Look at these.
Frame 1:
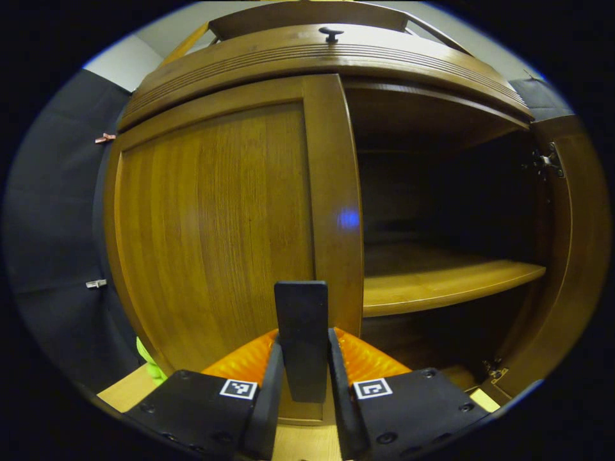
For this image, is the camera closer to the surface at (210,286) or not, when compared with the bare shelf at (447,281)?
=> yes
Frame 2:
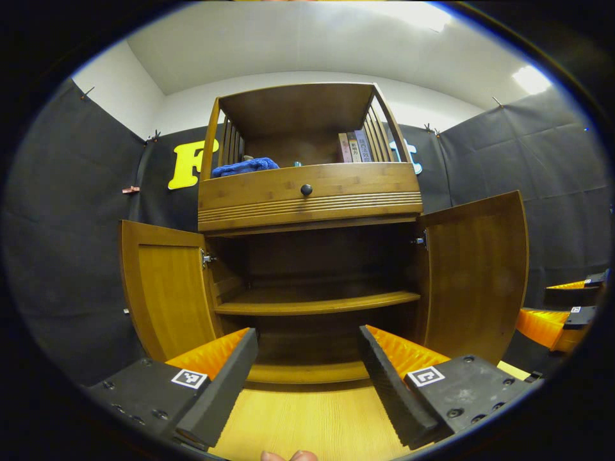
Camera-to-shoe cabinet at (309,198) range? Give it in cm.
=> 47.0
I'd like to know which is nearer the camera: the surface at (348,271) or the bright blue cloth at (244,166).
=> bright blue cloth at (244,166)
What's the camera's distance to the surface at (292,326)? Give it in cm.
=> 79.8
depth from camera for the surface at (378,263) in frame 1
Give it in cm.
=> 29.0
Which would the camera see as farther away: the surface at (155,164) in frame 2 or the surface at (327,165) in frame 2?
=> surface at (155,164) in frame 2
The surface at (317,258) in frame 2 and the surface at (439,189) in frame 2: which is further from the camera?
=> surface at (439,189) in frame 2
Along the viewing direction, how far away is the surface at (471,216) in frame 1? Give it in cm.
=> 31.9
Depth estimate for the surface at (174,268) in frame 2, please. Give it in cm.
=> 31.6
